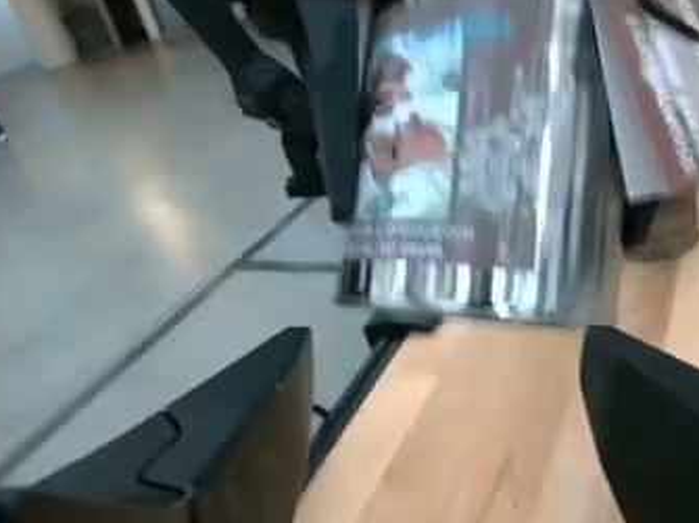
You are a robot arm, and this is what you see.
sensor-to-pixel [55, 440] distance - 1881 millimetres
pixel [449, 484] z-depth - 382 millimetres
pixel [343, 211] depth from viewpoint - 169 millimetres
